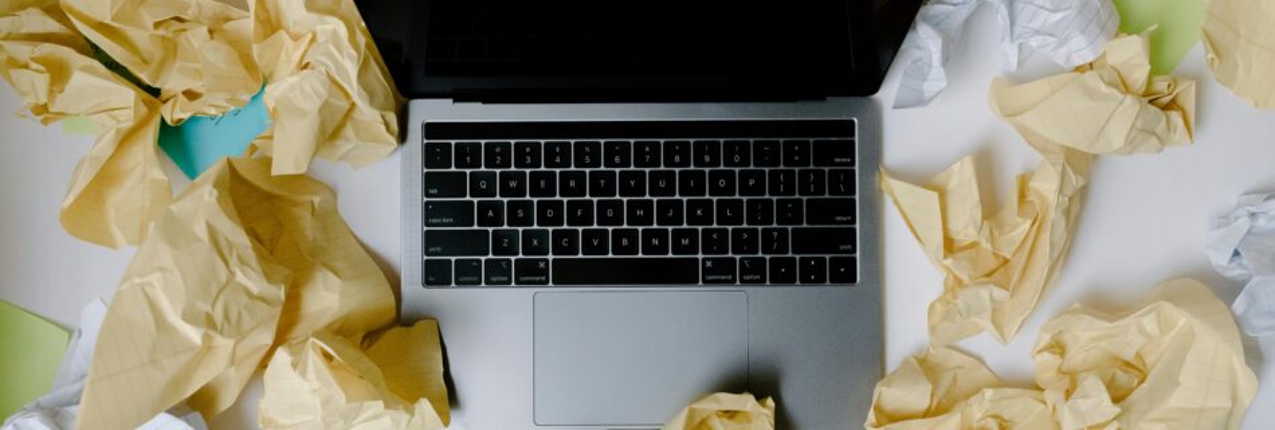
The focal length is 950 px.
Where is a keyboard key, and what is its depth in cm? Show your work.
Position in the image: (626, 270)
Edges: (553, 272), (698, 270)
Span in the image = √((698 - 553)² + (272 - 270)²) = 145 px
Real span ≈ 9.2 cm
Depth = focal length · real span / span in the image = 950 · 9.2 / 145 = 60.3 cm
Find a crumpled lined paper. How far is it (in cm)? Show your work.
Position in the image: (992, 242)
Edges: (930, 341), (1073, 151)
Span in the image = √((1073 - 930)² + (341 - 151)²) = 238 px
Real span ≈ 14.6 cm
Depth = focal length · real span / span in the image = 950 · 14.6 / 238 = 58.3 cm
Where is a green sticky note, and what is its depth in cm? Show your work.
Position in the image: (214, 136)
Edges: (168, 155), (269, 114)
Span in the image = √((269 - 168)² + (155 - 114)²) = 109 px
Real span ≈ 7.0 cm
Depth = focal length · real span / span in the image = 950 · 7.0 / 109 = 61.0 cm
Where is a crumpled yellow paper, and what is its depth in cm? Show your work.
Position in the image: (1103, 104)
Edges: (993, 106), (1195, 101)
Span in the image = √((1195 - 993)² + (106 - 101)²) = 202 px
Real span ≈ 12.0 cm
Depth = focal length · real span / span in the image = 950 · 12.0 / 202 = 56.4 cm
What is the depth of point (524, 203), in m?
0.60
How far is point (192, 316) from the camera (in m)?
0.53
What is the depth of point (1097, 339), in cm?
58.4
